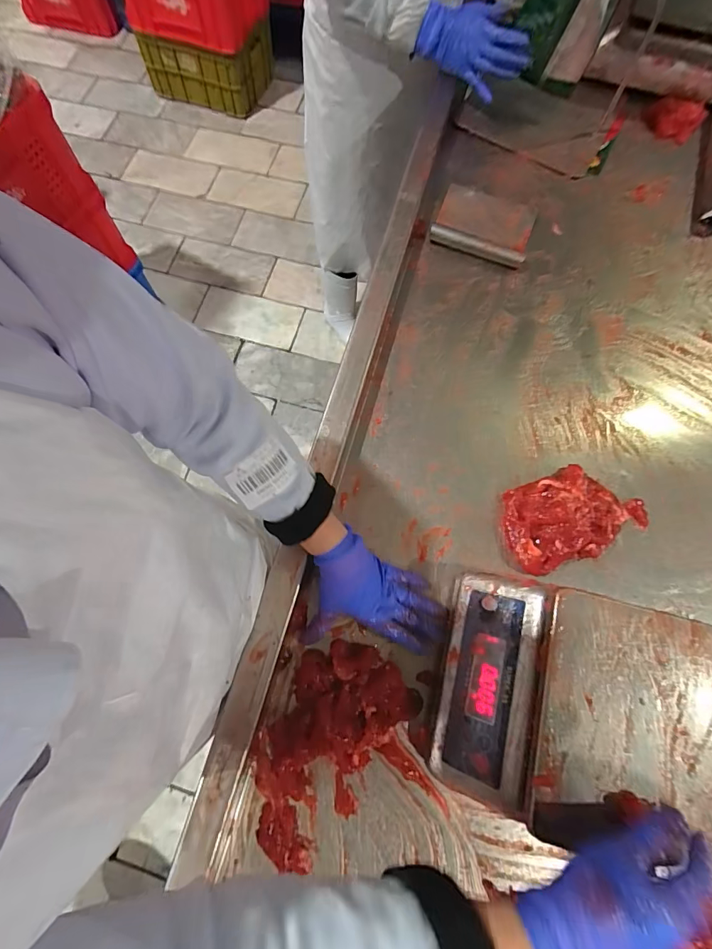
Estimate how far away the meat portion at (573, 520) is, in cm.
54.3
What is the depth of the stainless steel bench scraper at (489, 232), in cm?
67.5
